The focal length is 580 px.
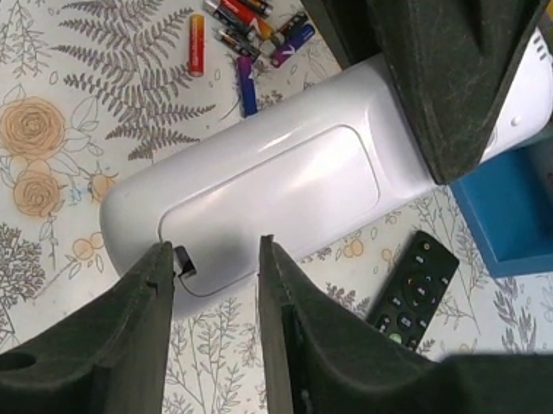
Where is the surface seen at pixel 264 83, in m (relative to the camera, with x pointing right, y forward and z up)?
(-0.009, 0.402, 0.087)

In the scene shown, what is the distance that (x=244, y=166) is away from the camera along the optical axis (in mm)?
154

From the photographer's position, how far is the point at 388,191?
0.17 m

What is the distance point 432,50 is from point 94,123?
0.25 m

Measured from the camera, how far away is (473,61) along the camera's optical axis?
0.505 feet

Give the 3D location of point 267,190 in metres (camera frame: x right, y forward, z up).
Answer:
(-0.003, 0.155, 0.005)

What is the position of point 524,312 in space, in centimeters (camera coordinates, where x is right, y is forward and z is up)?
(18.5, 45.2, -7.9)

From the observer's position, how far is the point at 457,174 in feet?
0.54

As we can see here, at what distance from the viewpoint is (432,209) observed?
0.44m

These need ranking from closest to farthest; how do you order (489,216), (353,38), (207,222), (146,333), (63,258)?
(146,333), (207,222), (353,38), (63,258), (489,216)

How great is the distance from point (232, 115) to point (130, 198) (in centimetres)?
24.5

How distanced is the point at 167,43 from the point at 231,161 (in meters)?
0.25

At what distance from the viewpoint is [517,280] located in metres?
0.46

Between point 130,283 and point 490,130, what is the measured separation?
0.354 ft

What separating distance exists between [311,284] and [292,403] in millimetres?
34

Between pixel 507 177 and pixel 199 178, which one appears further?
pixel 507 177

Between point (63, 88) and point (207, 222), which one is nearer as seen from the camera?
point (207, 222)

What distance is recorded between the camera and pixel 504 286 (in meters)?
0.45

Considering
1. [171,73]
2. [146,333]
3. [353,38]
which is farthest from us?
[171,73]

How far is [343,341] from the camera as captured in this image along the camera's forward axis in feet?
0.28

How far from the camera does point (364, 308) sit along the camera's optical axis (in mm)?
397

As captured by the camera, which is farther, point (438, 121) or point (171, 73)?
point (171, 73)

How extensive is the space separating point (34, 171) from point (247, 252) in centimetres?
21.9
